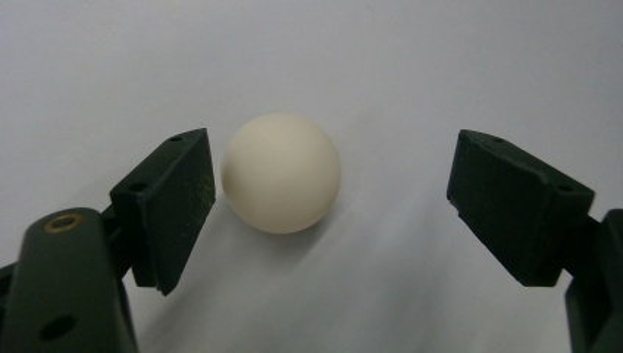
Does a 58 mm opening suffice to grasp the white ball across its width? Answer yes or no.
Yes
